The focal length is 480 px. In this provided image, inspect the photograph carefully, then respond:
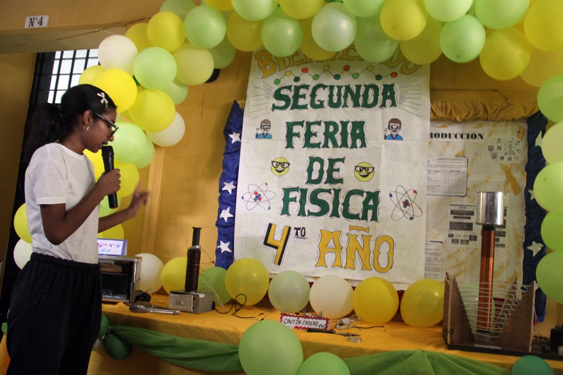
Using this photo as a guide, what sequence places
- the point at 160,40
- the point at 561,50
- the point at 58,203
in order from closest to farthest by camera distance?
1. the point at 58,203
2. the point at 561,50
3. the point at 160,40

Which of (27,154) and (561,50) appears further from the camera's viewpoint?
(561,50)

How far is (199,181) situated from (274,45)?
1018 mm

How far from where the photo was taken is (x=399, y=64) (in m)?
2.69

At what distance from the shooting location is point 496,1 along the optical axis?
202 centimetres

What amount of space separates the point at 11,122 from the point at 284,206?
10.0ft

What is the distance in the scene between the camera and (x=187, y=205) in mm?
3032

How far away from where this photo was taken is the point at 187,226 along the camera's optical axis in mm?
3013

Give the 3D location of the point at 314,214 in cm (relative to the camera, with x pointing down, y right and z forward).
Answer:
(15, 19, 271)

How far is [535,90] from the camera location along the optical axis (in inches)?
99.3

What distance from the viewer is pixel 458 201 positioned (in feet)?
8.30

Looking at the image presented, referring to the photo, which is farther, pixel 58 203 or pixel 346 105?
pixel 346 105

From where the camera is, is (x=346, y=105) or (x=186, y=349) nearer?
(x=186, y=349)

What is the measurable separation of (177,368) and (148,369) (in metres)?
0.19

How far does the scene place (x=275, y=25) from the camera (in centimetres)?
242

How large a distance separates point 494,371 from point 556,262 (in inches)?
19.3

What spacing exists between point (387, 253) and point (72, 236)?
1.59 meters

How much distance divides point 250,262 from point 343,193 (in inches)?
25.8

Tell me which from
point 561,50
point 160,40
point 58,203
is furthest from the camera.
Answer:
point 160,40

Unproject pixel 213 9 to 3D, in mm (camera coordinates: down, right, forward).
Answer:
(-943, -360, 2524)

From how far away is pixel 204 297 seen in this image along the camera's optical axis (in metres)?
2.47

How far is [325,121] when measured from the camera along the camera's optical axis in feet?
9.11

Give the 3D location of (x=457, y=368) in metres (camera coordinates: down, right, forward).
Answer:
(0.69, 0.67, 1.81)
